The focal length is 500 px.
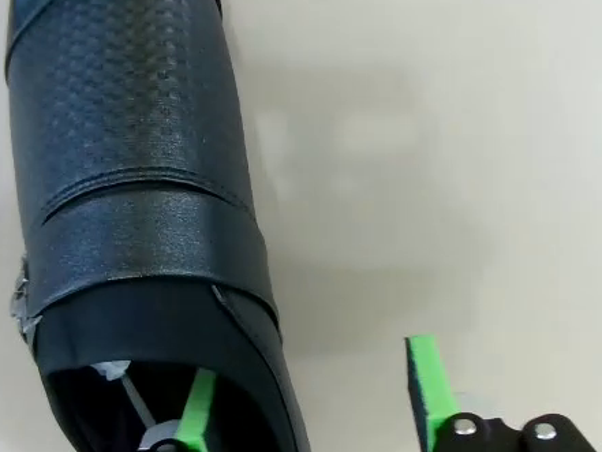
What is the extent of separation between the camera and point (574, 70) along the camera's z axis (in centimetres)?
19.9

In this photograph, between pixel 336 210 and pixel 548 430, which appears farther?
pixel 336 210

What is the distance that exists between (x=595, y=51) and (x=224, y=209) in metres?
0.19

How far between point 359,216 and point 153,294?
115mm

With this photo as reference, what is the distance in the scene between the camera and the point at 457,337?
0.22 metres

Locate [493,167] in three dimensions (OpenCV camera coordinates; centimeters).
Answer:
(8.4, -2.6, 20.4)

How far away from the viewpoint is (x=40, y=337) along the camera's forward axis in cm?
10.6

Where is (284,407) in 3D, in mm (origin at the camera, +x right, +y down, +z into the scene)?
(-4, 44, 116)

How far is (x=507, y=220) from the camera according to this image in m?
0.21

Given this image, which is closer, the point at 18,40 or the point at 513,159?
the point at 18,40

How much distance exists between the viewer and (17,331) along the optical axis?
195mm

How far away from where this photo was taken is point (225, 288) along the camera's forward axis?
0.375 ft

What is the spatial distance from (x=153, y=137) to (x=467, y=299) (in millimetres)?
158

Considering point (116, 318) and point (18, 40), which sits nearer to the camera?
point (116, 318)

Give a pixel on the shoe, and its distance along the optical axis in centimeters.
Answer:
[131, 168], 11.7 centimeters

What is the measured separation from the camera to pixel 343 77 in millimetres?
189

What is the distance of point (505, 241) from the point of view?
0.21m

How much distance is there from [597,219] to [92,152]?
0.734ft
